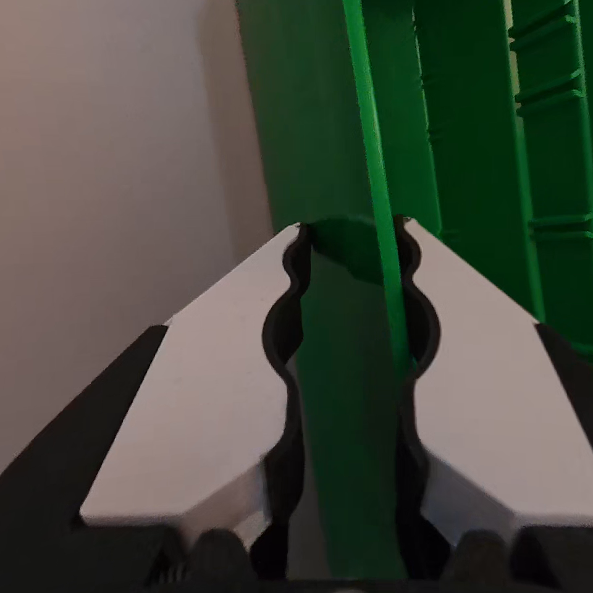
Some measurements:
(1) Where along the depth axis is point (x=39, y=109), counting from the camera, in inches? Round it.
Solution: ~7 in
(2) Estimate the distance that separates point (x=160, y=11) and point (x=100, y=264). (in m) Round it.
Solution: ~0.09 m
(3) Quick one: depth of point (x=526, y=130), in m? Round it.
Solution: ~0.18 m
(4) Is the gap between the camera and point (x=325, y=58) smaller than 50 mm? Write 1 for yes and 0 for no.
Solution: 0
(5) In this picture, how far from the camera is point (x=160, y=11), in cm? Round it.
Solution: ~18 cm
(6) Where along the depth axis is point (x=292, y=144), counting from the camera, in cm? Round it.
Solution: ~15 cm
